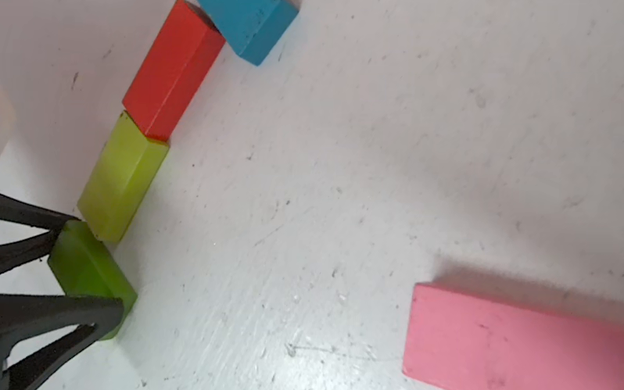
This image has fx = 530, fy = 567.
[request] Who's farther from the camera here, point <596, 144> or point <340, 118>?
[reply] Point <340, 118>.
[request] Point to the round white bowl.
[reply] No round white bowl in view.
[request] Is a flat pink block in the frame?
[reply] Yes.
